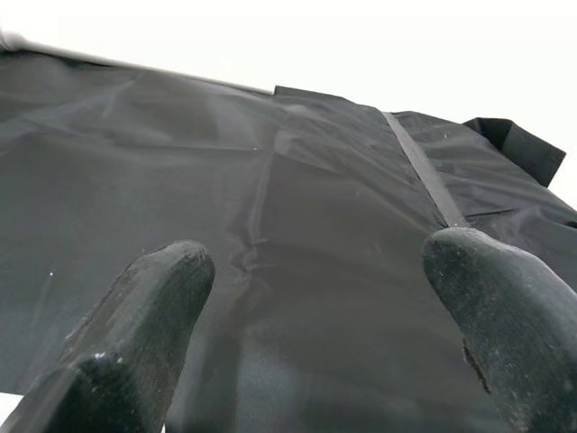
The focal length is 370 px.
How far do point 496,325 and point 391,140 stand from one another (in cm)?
39.5

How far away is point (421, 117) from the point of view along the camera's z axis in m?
0.564

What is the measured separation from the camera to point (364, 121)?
499mm

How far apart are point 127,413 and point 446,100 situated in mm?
616

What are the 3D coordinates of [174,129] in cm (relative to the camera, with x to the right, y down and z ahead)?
(-10.0, -7.3, 32.3)

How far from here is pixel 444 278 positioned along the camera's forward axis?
9.2 cm

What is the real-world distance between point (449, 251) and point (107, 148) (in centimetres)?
25.7

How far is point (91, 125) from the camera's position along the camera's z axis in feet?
0.993

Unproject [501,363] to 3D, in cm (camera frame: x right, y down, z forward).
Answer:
(4.2, 3.0, 7.1)

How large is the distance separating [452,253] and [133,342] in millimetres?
72

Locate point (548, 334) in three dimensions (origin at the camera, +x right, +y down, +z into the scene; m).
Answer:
(0.044, 0.020, 0.060)

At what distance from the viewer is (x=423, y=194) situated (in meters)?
0.308

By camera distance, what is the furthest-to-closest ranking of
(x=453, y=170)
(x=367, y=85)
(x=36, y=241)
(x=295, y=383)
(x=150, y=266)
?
(x=367, y=85) > (x=453, y=170) > (x=36, y=241) > (x=295, y=383) > (x=150, y=266)

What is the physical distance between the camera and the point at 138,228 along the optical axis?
19.7 centimetres

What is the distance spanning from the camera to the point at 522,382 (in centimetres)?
6.6

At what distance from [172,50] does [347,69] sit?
26.9 centimetres

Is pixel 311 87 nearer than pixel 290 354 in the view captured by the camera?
No

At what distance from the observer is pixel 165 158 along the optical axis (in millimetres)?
273

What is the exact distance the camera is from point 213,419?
117 millimetres

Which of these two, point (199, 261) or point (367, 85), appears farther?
point (367, 85)

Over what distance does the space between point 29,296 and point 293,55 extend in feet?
1.658

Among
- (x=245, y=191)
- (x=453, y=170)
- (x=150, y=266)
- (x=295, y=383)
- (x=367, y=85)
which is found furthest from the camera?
(x=367, y=85)

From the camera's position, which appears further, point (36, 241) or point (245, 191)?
point (245, 191)
